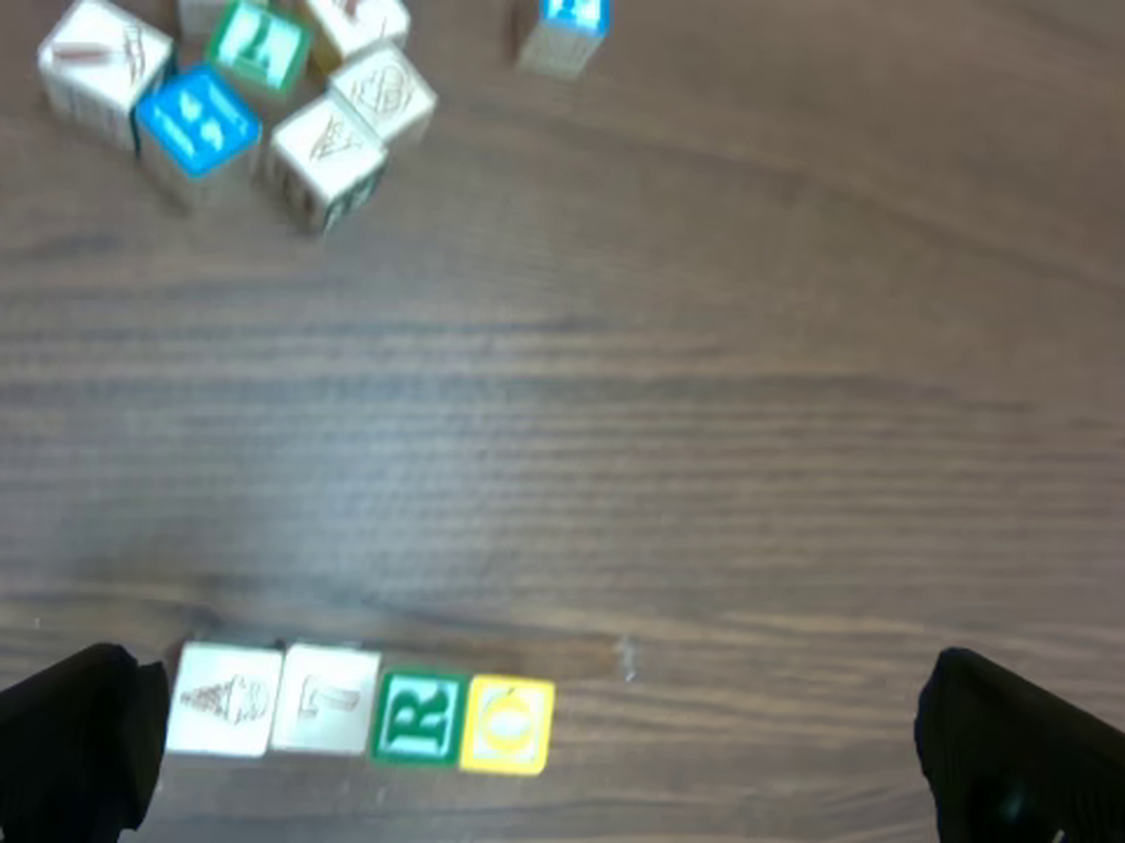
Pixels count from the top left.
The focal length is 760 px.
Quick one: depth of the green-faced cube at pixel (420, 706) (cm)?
24.5 cm
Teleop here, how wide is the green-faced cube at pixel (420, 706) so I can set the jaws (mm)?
28 mm
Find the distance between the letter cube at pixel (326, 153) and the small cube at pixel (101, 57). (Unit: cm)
7.6 cm
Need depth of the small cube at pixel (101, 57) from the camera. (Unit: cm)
24.5 cm
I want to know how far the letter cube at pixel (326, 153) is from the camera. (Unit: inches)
10.5 in
